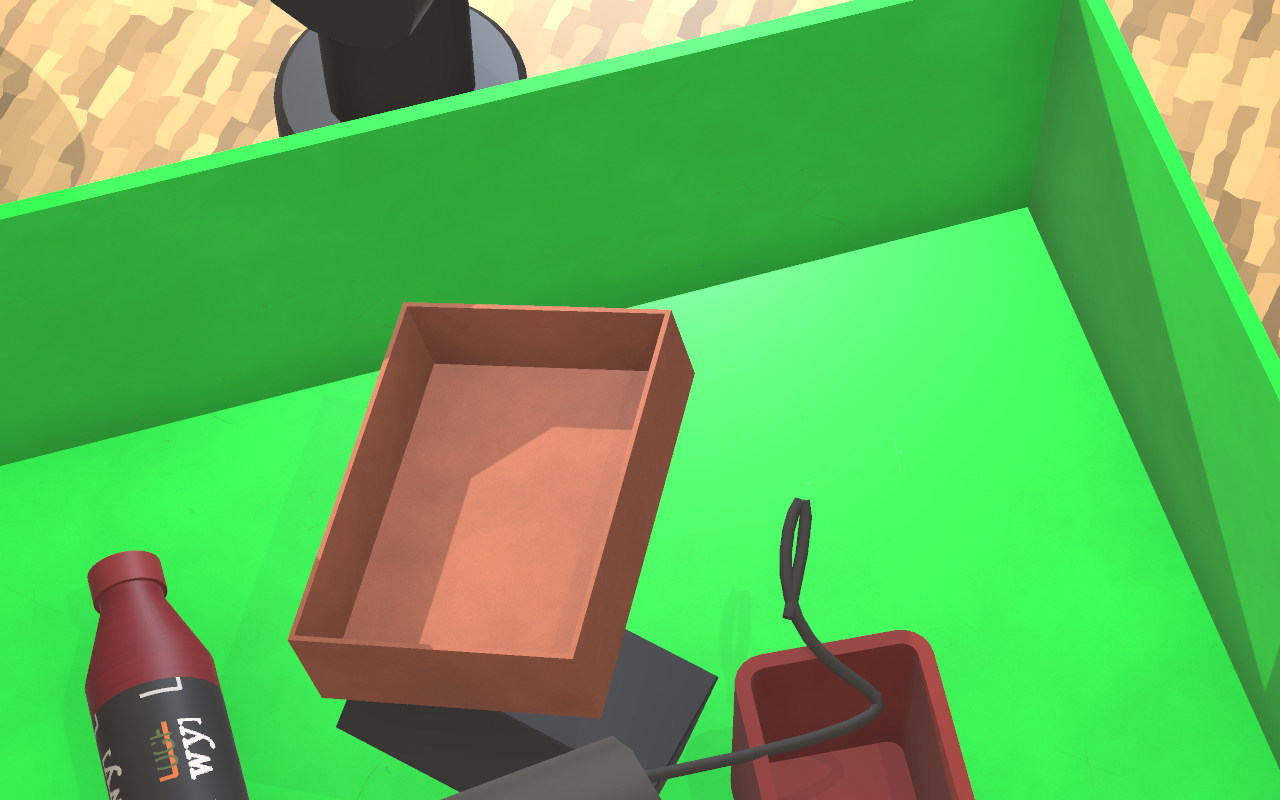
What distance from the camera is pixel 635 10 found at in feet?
4.775

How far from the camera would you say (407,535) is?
1.193 metres

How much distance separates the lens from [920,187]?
4.438 feet

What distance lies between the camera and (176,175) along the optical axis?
1196mm

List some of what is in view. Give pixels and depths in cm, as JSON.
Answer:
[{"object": "tray", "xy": [496, 509], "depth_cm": 119.1}]

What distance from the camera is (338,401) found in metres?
1.339

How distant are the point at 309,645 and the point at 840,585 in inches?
10.16

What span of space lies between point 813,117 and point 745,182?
0.044 meters

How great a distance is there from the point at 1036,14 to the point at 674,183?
0.163 m

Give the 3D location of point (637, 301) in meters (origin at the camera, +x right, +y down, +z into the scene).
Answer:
(-0.001, -0.043, 1.362)

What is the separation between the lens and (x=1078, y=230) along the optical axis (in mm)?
1326

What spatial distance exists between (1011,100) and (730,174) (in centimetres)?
12.4

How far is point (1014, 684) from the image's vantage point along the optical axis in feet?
4.152

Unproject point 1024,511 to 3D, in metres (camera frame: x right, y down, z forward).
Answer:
(0.160, 0.047, 1.308)

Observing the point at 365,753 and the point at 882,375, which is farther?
the point at 882,375

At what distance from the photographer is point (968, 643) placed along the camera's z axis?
4.185 feet

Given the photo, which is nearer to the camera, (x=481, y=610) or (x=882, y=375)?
(x=481, y=610)

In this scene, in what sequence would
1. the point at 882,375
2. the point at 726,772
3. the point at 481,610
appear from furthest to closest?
the point at 882,375, the point at 726,772, the point at 481,610
